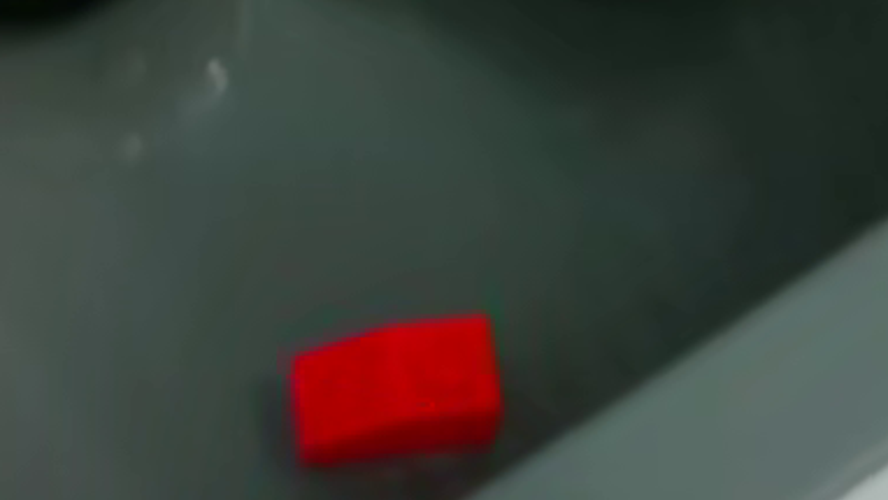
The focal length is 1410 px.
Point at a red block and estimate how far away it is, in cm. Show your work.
Pixel: (396, 389)
Edges: (294, 401), (498, 379)
Size in pixels = √((498 - 294)² + (401 - 379)²) = 205 px
Actual size ≈ 3.3 cm
Distance from the camera = focal length · actual size / size in pixels = 1410 · 3.3 / 205 = 22.7 cm
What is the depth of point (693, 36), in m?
0.26
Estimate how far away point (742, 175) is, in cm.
25.1
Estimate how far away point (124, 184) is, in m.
0.25
